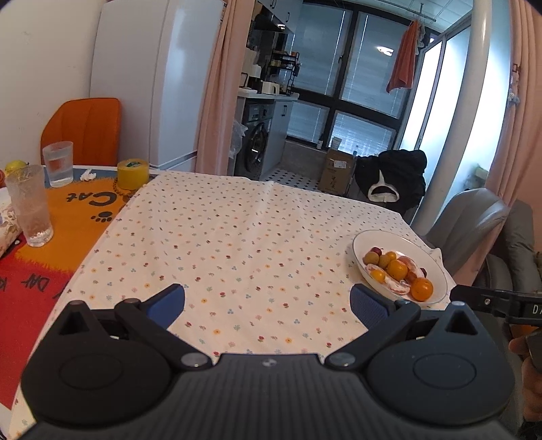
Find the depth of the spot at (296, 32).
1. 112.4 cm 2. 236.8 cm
2.
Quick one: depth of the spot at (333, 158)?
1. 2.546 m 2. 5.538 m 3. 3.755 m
1.
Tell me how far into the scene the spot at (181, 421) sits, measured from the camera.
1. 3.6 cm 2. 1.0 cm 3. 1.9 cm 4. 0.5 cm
1.
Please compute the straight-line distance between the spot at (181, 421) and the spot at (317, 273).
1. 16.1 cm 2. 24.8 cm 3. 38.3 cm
3.
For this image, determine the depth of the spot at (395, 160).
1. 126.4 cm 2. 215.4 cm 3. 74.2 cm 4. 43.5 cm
1.
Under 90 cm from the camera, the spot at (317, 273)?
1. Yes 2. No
1.
